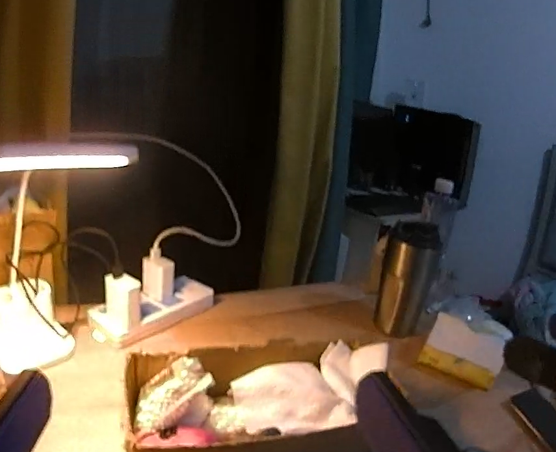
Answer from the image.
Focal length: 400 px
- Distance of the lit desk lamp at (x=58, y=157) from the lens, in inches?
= 11.6
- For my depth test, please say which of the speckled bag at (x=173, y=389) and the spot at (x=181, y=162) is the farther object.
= spot at (x=181, y=162)
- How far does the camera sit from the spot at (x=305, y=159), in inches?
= 43.6
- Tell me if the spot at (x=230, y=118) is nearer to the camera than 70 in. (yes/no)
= Yes.
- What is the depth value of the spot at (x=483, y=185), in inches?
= 77.9
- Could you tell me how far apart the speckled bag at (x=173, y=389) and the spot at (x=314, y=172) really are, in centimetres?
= 94.4
